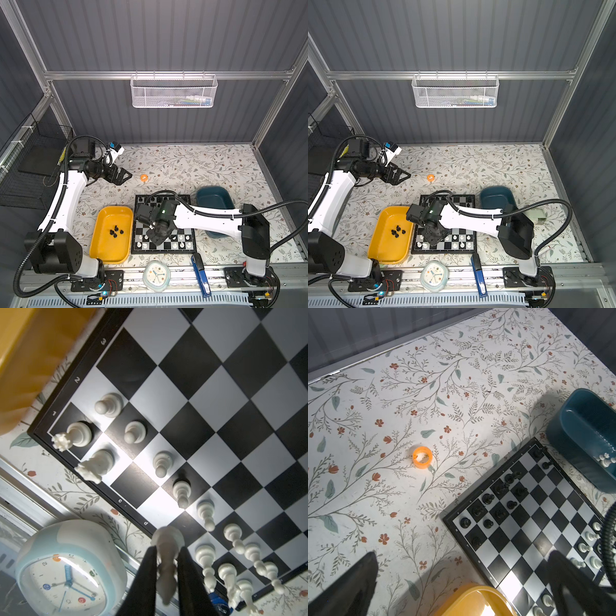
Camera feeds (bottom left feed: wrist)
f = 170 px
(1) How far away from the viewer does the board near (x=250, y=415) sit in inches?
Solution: 4.9 in
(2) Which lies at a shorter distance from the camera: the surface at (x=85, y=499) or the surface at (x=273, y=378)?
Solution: the surface at (x=273, y=378)
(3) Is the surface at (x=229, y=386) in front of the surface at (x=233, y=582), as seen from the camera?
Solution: yes
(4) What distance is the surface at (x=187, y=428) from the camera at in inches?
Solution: 5.2 in
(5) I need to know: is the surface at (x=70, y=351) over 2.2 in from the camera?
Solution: yes
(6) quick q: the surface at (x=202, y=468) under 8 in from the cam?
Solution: yes
